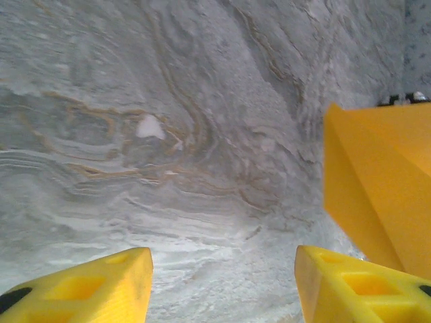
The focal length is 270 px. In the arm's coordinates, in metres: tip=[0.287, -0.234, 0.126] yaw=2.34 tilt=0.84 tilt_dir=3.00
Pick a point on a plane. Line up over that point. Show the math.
Plane: pixel (380, 189)
Spot straight below the gripper: (113, 217)
Error right in the picture ≈ 0.184 m
Error up in the picture ≈ 0.014 m
Picture right, in the arm's axes = (cos(yaw), sin(yaw)) = (cos(2.34), sin(2.34)) = (-0.696, 0.718)
Picture up, in the arm's axes = (-sin(yaw), cos(yaw)) = (-0.718, -0.696)
Move = error right × picture right + error up × picture up = 0.184 × (-0.696, 0.718) + 0.014 × (-0.718, -0.696) = (-0.138, 0.122) m
New position = tip + move = (0.287, -0.234) + (-0.138, 0.122) = (0.149, -0.112) m
Length of the move = √((-0.138)² + 0.122²) = 0.184 m
Lined up already (within 0.02 m)? 0.184 ≥ 0.02, so no
